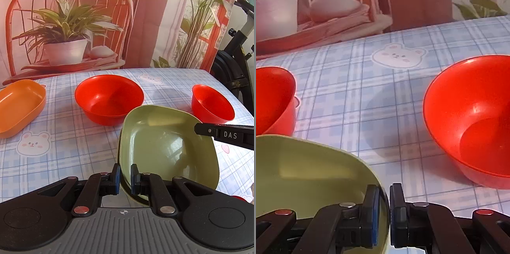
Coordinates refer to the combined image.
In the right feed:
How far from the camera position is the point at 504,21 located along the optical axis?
366mm

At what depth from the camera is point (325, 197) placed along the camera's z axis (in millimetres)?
180

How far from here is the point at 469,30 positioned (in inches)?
14.23

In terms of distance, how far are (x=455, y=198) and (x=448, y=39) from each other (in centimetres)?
21.9

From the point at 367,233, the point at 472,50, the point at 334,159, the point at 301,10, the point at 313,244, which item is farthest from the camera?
the point at 301,10

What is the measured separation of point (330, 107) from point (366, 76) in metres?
0.057

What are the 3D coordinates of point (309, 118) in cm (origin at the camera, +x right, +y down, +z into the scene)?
(-7.4, -0.9, 29.3)

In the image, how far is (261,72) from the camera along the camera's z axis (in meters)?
0.286

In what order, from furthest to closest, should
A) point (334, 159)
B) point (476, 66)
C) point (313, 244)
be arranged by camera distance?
point (476, 66)
point (334, 159)
point (313, 244)

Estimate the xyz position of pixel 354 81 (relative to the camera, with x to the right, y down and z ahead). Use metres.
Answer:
(-0.031, -0.051, 0.322)

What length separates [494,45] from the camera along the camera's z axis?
0.325 metres

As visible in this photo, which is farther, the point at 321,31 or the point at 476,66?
the point at 321,31

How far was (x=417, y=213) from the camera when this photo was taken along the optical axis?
0.100 meters

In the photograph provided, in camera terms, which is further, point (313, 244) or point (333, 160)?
point (333, 160)

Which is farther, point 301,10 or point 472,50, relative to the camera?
point 301,10

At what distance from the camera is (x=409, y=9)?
0.494 metres

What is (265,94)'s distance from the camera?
29.4 centimetres

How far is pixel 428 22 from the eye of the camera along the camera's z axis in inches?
20.24

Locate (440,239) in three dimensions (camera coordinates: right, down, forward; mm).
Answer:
(15, 30, 74)

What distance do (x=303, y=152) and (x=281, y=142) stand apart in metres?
0.016

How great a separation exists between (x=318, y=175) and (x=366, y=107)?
0.385 ft

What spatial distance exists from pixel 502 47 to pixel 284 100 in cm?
25.1

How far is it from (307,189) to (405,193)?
72 millimetres
